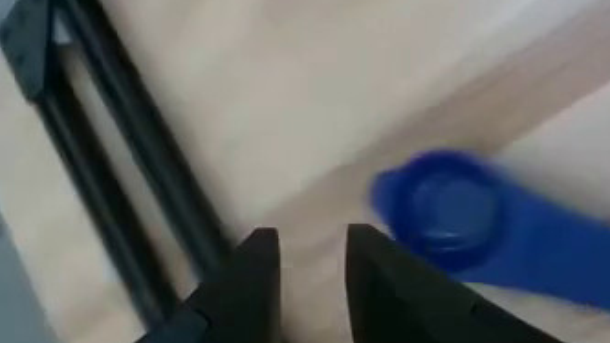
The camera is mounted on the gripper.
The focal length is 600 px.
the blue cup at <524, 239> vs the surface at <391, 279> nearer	the surface at <391, 279>
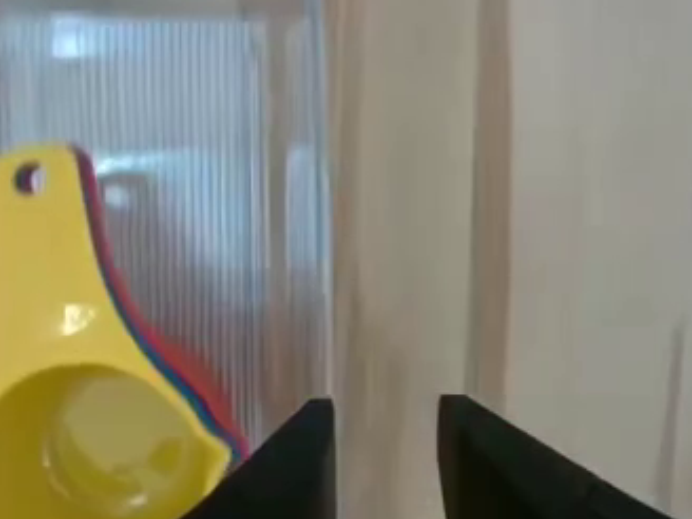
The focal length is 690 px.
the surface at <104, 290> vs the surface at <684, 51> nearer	the surface at <104, 290>
